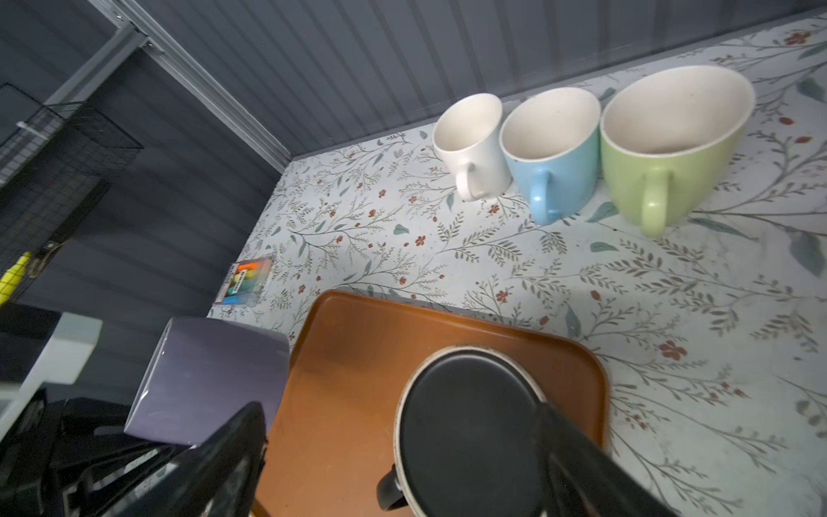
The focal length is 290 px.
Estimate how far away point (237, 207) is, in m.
0.776
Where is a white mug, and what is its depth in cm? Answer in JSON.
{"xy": [466, 132], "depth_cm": 36.3}
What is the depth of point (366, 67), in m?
0.536
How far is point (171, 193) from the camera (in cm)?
66.1
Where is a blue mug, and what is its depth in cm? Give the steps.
Position in the image: (549, 135)
Edges: (538, 95), (582, 206)
Span in pixels = sqrt((582 - 538)^2 + (206 - 95)^2) = 119 px
True span: about 11.3 cm
Depth = focal length * true span / span in pixels = 290 * 11.3 / 119 = 27.5 cm
